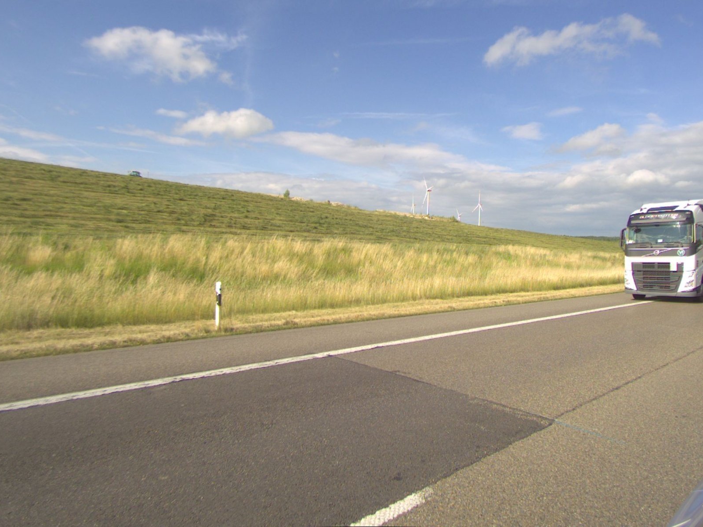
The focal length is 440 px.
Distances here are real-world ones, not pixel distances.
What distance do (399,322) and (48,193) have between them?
39.6m

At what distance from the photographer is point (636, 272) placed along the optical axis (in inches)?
656

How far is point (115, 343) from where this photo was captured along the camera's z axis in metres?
7.98

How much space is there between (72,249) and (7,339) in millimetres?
12898

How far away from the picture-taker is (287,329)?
967 cm

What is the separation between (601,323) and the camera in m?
10.2

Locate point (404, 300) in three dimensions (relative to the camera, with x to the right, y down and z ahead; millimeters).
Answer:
(2014, 1331, 16480)

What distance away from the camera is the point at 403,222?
73441 mm

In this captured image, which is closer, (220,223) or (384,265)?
(384,265)

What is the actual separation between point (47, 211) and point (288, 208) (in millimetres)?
30843

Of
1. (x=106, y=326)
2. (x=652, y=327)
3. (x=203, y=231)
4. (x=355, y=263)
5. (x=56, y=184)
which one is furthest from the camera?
(x=56, y=184)

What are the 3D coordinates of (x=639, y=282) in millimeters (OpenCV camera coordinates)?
(11223, 726, 16530)

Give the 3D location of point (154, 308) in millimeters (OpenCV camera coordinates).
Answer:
(-5182, 1132, 11791)

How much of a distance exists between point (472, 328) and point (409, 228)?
55423 millimetres

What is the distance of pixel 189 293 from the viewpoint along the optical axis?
12.6m

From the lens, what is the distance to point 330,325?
409 inches

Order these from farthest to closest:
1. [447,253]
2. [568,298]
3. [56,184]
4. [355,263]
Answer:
1. [56,184]
2. [447,253]
3. [355,263]
4. [568,298]

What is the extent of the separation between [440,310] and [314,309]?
3824 mm

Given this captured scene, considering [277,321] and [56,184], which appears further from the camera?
[56,184]

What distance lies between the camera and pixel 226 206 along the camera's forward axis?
167 feet

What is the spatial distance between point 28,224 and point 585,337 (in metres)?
29.9

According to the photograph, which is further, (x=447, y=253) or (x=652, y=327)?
(x=447, y=253)

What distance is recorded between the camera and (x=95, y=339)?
26.3 feet
